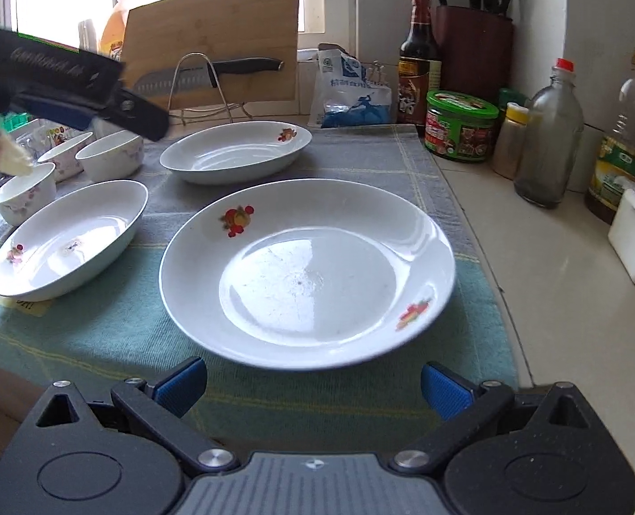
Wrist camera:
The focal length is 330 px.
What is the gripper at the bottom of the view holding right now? It isn't holding anything; its jaws are open and empty.
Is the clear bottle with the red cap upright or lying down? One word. Upright
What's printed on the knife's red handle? The knife's handle is black, not red.
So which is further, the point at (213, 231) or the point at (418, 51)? the point at (418, 51)
